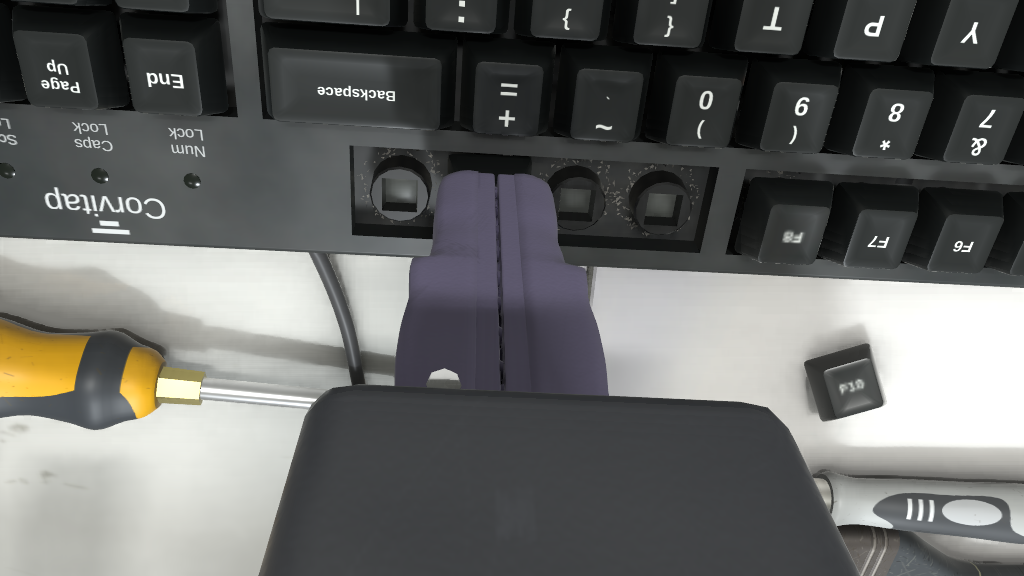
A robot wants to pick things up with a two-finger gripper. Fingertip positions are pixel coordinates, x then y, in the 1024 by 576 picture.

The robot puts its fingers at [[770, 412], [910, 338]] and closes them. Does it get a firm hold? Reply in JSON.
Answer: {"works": true}

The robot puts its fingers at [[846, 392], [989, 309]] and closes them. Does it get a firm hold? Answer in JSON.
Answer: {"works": false, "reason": "finger_hits_object"}

